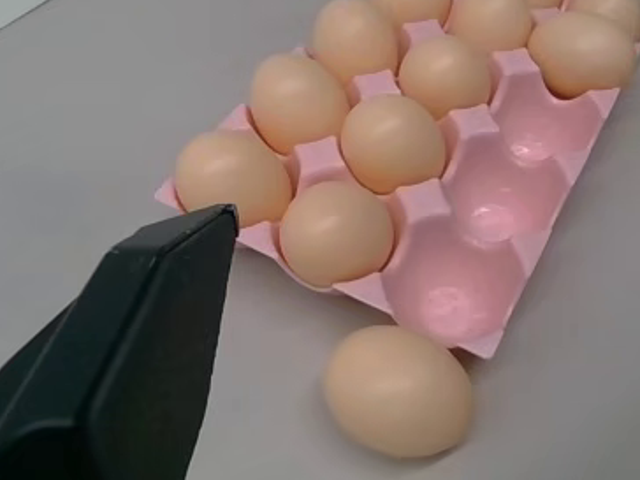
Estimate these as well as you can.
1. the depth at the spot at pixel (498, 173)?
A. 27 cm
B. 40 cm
A
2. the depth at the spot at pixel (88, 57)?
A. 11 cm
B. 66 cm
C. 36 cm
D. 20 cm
C
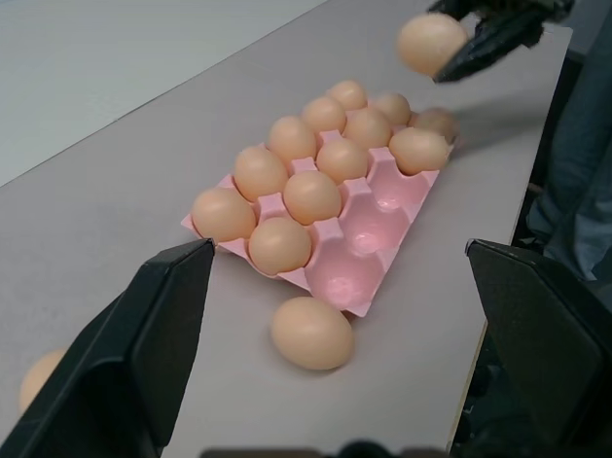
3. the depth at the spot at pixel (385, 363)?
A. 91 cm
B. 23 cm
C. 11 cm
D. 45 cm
B
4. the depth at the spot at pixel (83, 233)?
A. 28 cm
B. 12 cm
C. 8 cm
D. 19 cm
A
